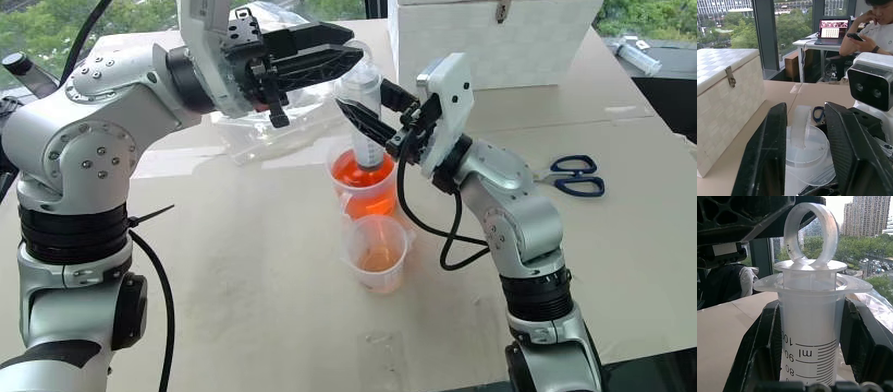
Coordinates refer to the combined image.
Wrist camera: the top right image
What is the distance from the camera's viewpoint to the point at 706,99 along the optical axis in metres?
0.310

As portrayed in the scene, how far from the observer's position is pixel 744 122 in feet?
1.466

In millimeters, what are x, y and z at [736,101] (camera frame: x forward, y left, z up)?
(410, 148, -8)

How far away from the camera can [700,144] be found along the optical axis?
305 mm

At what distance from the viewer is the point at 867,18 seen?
95.0 cm

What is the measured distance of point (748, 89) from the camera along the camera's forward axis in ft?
1.509

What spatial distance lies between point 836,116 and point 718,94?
1.053ft

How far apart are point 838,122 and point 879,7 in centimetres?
103.1

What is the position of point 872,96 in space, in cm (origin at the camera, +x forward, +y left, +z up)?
(13.9, -6.6, 0.2)

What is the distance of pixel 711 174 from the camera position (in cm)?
32.4

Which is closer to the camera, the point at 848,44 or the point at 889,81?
the point at 889,81

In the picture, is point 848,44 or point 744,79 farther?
point 848,44

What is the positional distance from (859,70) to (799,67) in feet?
4.207

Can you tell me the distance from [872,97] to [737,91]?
0.342m

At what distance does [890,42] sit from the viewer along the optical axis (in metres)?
0.892

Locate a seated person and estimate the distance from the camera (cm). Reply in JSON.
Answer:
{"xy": [889, 28], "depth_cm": 89.3}

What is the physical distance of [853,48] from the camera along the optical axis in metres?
0.971

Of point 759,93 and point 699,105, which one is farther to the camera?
point 759,93
